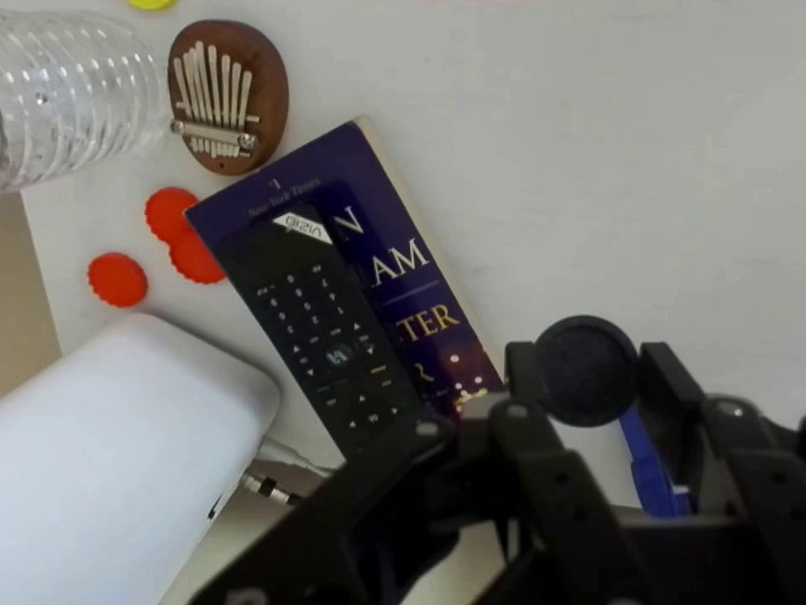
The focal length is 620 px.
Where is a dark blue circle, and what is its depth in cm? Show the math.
Pixel: (586, 371)
Endpoints: (584, 315), (584, 427)
Size in pixels = 427 - 315 = 112 px
Physical size ~ 3.1 cm
Distance from the camera = focal length * physical size / size in pixels = 620 * 3.1 / 112 = 17.2 cm
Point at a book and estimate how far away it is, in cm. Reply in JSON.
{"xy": [410, 260], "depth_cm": 30.1}
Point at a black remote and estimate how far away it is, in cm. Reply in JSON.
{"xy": [334, 336], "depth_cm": 29.3}
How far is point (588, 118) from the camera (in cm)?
28.9
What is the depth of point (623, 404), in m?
0.170
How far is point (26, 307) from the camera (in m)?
0.372
